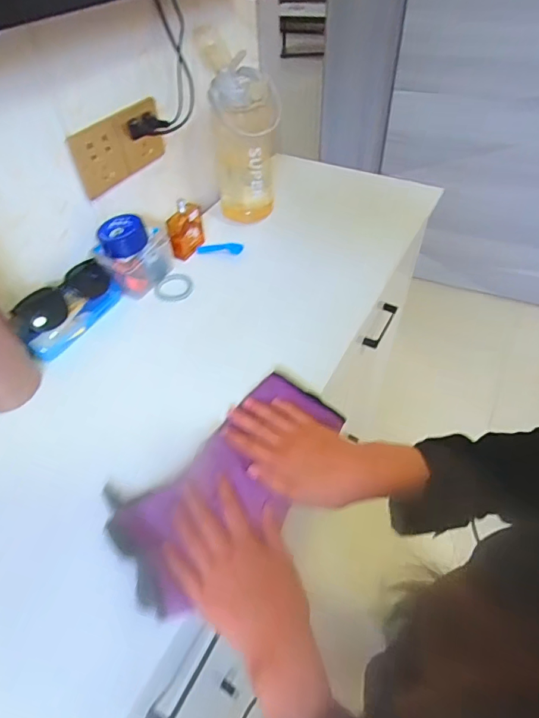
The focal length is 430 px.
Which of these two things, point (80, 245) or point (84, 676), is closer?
point (84, 676)

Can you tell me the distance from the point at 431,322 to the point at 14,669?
1.920 m

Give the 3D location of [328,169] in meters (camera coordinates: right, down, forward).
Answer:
(0.123, -0.407, 0.886)

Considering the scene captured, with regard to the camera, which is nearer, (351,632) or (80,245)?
(80,245)

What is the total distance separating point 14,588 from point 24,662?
0.073 metres

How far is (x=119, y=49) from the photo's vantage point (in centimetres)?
54.5

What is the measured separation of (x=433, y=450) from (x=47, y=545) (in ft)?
1.539

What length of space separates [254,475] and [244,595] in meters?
0.112

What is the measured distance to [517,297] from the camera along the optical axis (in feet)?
6.673

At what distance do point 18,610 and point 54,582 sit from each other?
0.142ft

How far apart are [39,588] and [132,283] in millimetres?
399

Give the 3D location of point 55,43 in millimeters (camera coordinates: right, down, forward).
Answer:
(-259, -384, 469)

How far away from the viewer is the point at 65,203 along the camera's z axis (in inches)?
22.32

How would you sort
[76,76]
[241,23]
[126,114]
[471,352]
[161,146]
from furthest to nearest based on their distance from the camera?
1. [471,352]
2. [241,23]
3. [161,146]
4. [126,114]
5. [76,76]

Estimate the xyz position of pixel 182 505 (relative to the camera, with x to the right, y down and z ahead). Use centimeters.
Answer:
(-8.6, 14.1, 43.3)

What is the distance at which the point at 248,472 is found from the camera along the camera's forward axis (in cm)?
45.3

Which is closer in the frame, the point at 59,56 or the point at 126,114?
the point at 59,56

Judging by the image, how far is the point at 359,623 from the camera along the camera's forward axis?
104.6 cm

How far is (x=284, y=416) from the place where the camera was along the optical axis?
0.495m

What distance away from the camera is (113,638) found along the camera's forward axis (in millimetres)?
522

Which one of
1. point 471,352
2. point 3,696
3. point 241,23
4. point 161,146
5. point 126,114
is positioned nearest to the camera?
point 3,696

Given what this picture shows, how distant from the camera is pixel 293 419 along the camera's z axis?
19.26 inches

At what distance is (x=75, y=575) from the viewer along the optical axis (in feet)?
1.778
